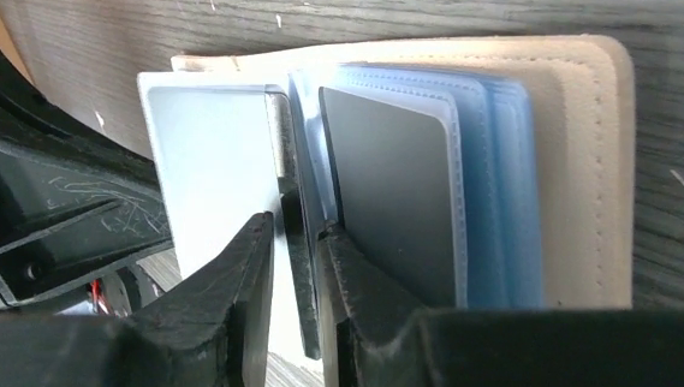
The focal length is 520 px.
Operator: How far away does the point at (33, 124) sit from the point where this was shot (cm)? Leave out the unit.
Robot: 17.9
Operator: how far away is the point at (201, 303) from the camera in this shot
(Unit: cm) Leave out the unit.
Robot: 8.4
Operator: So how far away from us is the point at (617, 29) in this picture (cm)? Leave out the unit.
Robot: 7.9
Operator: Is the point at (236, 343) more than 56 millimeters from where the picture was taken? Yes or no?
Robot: Yes.
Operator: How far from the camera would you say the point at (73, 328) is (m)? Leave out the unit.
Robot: 0.033
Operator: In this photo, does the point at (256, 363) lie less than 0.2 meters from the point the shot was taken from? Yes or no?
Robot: Yes.
